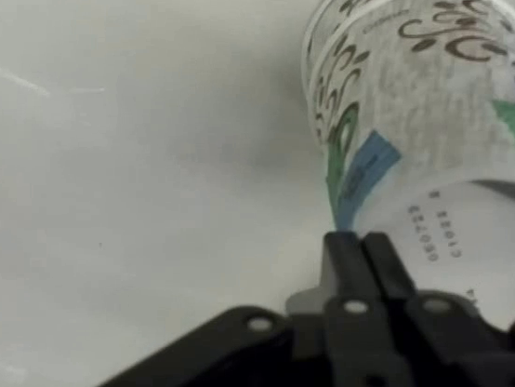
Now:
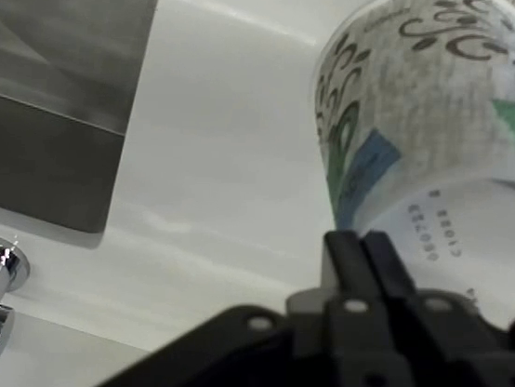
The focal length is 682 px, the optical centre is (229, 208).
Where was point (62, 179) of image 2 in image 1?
out of view
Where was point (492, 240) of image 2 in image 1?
moved
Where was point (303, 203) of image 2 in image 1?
out of view
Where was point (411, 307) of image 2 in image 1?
on the gripper
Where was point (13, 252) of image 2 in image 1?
out of view
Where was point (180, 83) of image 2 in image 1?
out of view
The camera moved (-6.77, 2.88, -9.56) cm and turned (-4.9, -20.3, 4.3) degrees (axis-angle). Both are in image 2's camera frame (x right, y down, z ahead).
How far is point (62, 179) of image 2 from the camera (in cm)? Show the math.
In image 1: out of view, so can't triangulate
Depth ≈ 58.6 cm
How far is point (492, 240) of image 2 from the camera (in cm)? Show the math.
In image 1: it moved, so can't triangulate
Depth ≈ 18.2 cm
